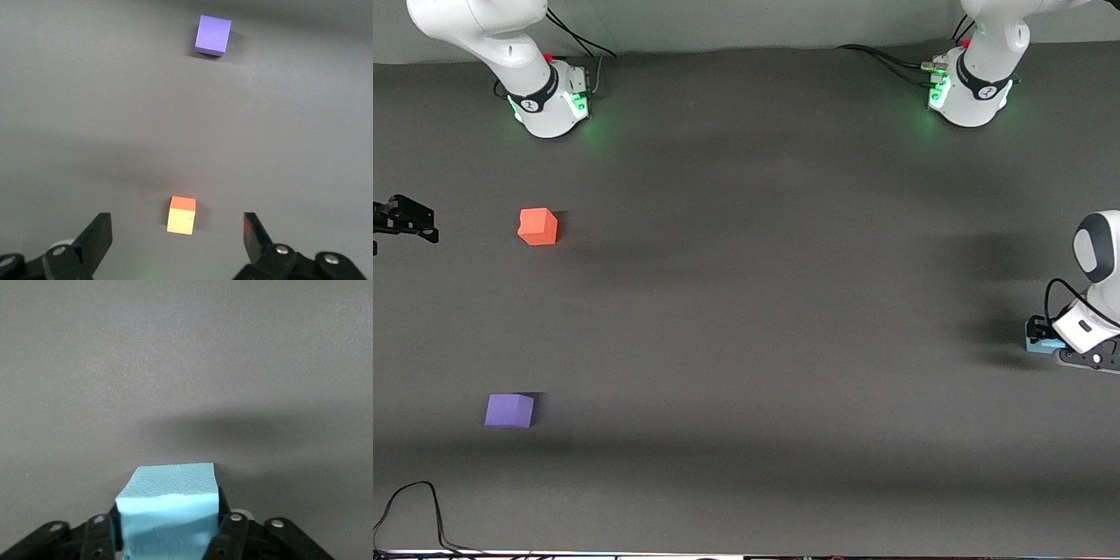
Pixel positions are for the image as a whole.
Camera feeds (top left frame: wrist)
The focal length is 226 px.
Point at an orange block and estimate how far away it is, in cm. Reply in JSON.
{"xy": [182, 215], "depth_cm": 52.3}
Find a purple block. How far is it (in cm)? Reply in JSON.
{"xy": [212, 35], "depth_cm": 44.3}
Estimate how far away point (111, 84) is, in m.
0.524
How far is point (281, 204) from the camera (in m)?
0.574
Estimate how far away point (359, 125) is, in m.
0.526
